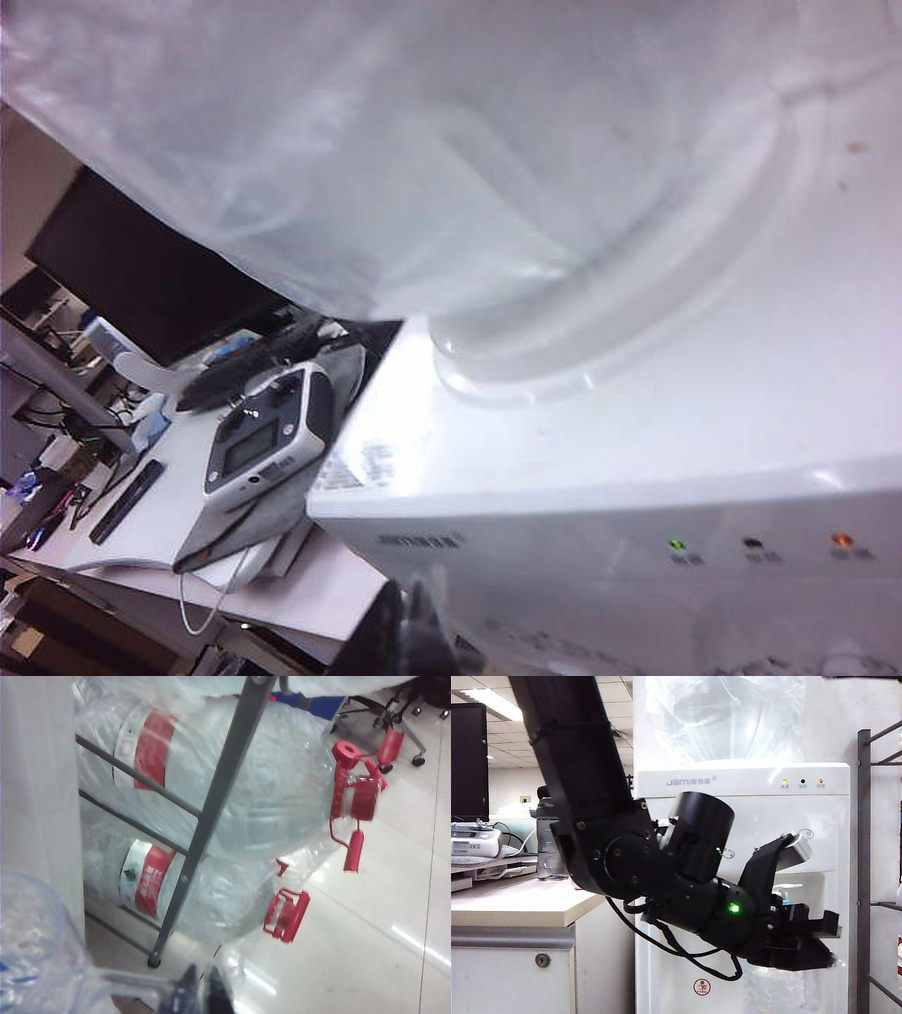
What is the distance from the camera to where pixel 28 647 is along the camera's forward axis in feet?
7.016

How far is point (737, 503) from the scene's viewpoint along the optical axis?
179 millimetres

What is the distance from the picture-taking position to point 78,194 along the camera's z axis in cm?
101.3

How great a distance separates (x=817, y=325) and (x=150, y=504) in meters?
1.104

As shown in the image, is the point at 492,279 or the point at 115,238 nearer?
the point at 492,279

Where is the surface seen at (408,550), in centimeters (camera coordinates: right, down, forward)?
(-2.4, 10.2, 30.6)

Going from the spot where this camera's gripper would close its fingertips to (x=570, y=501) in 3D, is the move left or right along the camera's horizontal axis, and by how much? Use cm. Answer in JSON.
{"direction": "right", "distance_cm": 4.7}

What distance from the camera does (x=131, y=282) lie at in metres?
1.129

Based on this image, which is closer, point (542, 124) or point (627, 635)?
point (542, 124)

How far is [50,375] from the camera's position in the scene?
1542 millimetres

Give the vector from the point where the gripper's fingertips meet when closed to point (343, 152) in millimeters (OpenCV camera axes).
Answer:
(-24, -89, 85)

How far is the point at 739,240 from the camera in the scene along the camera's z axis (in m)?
0.237

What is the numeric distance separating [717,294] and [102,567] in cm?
122.0

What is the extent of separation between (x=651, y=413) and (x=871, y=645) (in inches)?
3.87

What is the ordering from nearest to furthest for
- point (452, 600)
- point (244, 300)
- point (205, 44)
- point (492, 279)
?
1. point (205, 44)
2. point (492, 279)
3. point (452, 600)
4. point (244, 300)

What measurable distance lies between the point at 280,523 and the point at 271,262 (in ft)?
1.682

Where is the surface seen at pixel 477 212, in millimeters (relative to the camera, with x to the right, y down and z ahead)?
(6, -39, 201)

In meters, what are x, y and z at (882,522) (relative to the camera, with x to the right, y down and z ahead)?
(0.106, 0.047, 0.161)

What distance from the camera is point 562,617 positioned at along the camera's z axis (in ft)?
0.933

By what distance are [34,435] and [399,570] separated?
1.498 meters

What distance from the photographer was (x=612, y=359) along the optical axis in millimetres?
247

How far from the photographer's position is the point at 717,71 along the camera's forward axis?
0.201m

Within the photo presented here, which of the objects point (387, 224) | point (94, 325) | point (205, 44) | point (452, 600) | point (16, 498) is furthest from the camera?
point (16, 498)

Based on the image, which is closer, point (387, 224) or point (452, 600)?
point (387, 224)

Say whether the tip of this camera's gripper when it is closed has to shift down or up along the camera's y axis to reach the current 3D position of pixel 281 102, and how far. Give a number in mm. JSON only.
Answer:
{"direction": "up", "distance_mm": 101}

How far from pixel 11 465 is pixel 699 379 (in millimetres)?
1589

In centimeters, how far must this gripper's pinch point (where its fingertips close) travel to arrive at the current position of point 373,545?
24.2
